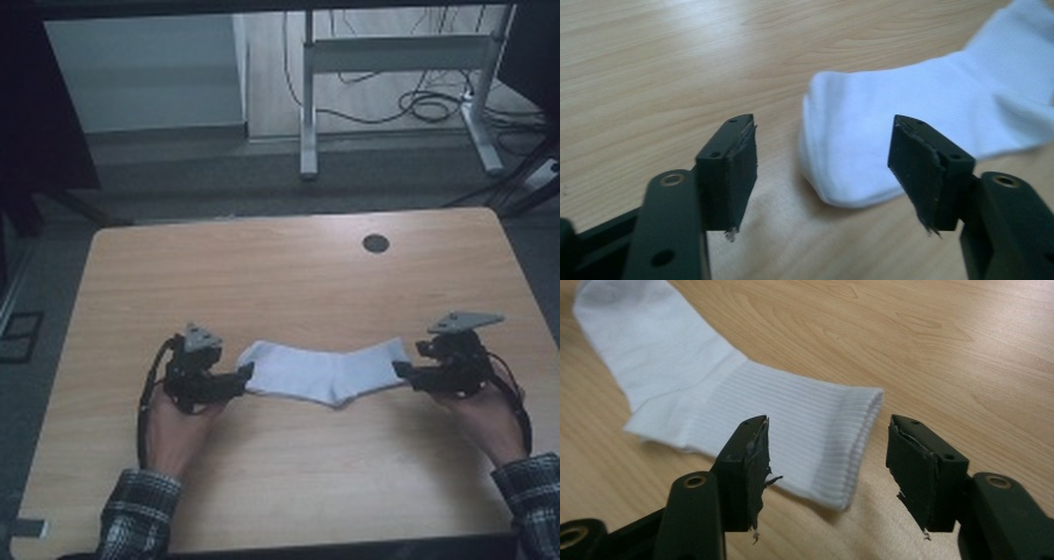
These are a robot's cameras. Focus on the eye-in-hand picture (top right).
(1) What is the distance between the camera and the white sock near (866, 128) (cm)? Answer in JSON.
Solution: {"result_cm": 16.3}
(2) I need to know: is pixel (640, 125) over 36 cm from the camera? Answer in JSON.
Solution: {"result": false}
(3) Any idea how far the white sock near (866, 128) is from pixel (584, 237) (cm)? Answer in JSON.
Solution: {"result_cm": 14.1}
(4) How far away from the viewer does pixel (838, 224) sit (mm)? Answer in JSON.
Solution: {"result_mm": 138}
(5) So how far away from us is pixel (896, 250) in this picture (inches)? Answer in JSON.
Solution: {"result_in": 5.3}
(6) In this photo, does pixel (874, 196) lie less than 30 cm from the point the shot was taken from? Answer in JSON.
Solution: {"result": true}
